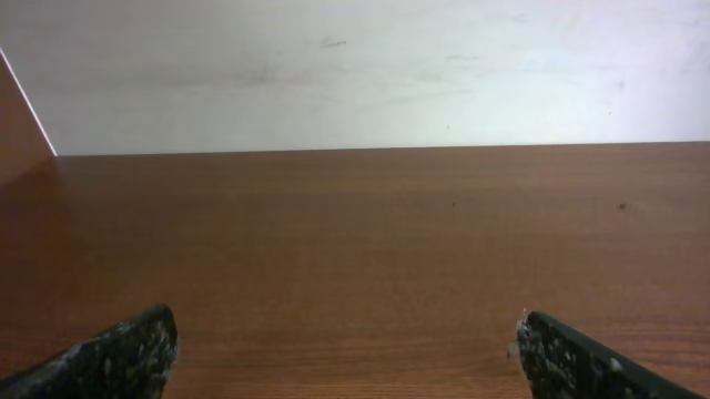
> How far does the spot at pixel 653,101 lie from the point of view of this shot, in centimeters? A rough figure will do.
57 cm.
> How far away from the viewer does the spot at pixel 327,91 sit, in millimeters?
Approximately 586 mm.
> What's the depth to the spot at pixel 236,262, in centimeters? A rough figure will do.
Close to 38 cm.
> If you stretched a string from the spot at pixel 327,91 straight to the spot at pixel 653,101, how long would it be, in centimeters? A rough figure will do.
The distance is about 53 cm.
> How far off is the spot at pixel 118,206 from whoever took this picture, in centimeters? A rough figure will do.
Maybe 49 cm.
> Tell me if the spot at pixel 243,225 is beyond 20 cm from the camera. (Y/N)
Y
